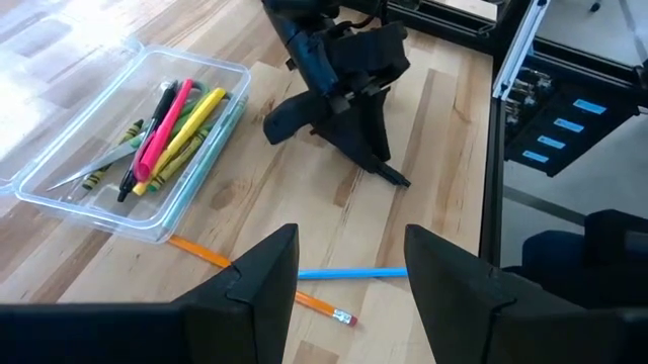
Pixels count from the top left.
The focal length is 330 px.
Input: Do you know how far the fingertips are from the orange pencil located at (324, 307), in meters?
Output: 0.177 meters.
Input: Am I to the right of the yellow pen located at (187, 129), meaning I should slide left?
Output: Yes.
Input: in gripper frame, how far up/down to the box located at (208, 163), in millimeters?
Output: 36 millimeters down.
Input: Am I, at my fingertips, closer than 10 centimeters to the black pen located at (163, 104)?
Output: No.
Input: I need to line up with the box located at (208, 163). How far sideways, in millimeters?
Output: 129 millimeters to the left.
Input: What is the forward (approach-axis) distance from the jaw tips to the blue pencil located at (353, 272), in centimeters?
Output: 14.6 centimeters.
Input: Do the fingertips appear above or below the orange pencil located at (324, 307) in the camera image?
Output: Above.
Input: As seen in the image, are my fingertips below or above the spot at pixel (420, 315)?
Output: Above.
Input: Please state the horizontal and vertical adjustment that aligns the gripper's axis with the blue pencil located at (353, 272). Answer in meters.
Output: 0.013 meters to the right; 0.114 meters down.
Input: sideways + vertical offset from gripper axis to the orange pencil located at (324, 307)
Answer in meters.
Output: 0.012 meters to the left; 0.130 meters down.
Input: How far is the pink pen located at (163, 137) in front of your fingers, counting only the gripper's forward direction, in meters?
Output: 0.215 meters.
